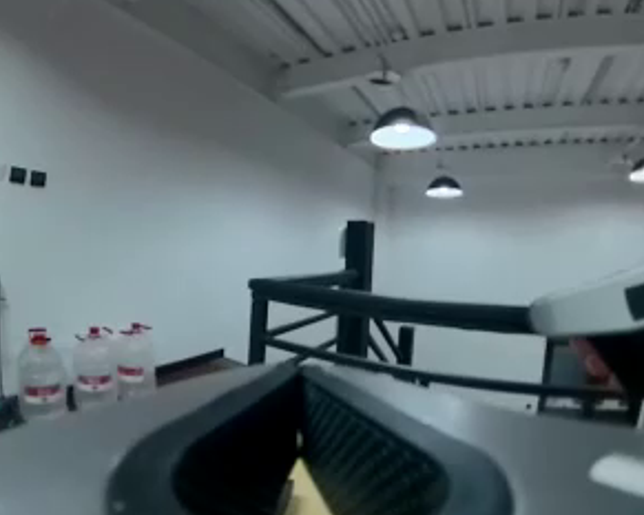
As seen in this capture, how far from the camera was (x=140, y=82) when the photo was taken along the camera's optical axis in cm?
184.1

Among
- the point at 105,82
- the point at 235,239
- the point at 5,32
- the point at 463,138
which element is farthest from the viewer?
the point at 463,138

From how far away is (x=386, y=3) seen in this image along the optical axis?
2020mm

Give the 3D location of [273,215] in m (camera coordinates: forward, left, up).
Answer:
(3.376, 0.498, 0.428)

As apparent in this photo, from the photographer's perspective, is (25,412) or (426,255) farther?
(426,255)

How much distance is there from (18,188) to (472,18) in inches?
126.58

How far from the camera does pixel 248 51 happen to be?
266.8cm

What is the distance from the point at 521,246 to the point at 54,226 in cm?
614.6

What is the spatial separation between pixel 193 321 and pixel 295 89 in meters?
2.331

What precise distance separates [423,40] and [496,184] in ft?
12.561

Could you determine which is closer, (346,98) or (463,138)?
(346,98)

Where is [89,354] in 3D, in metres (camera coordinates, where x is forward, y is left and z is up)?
(1.635, 1.293, -0.591)

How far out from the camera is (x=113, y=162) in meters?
1.793

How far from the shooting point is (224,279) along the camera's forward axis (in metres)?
2.834

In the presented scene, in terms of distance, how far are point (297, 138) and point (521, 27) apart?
249.3cm

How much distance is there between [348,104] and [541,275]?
418.0 cm

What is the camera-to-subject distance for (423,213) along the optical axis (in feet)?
19.927

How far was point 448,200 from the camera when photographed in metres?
5.856

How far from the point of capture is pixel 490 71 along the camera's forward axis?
9.646ft

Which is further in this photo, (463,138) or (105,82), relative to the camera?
(463,138)

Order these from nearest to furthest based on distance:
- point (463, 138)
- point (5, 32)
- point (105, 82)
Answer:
point (5, 32) → point (105, 82) → point (463, 138)

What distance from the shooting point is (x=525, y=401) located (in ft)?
17.609

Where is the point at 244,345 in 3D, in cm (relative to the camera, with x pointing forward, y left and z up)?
(318.4, 73.9, -87.2)
